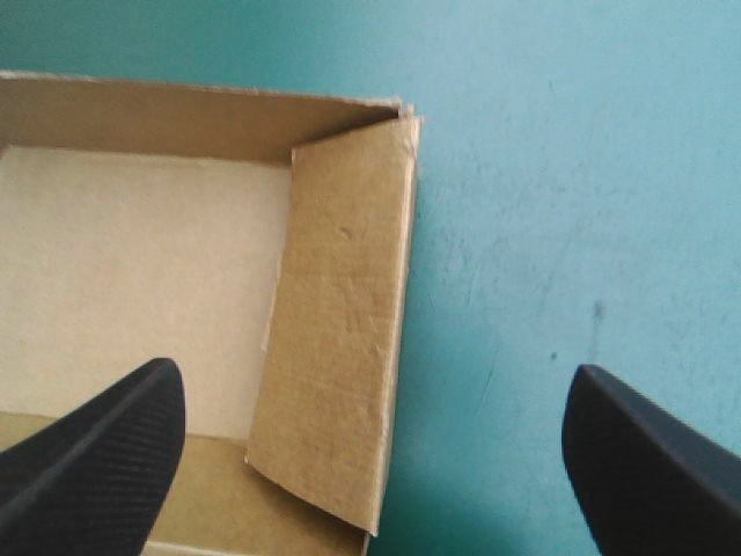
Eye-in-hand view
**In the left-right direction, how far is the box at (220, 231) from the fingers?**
left by 10 cm

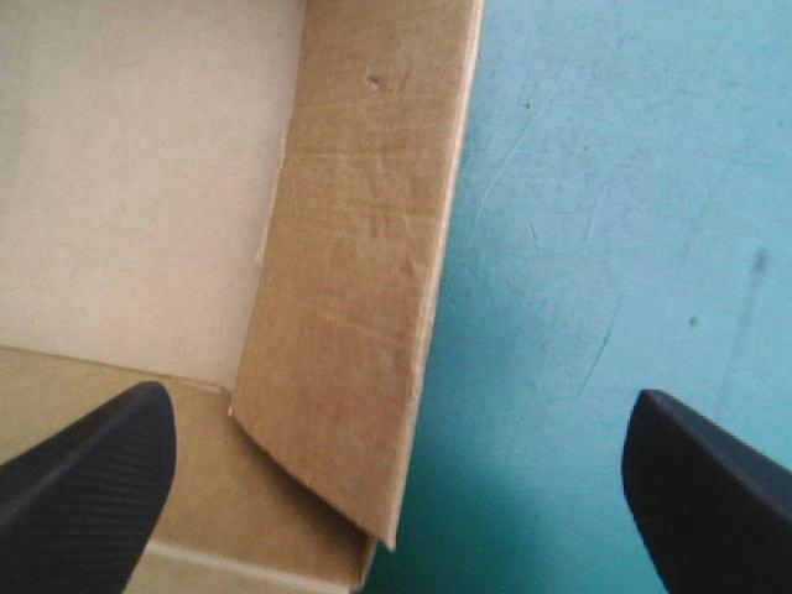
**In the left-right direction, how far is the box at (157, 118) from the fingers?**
left by 11 cm

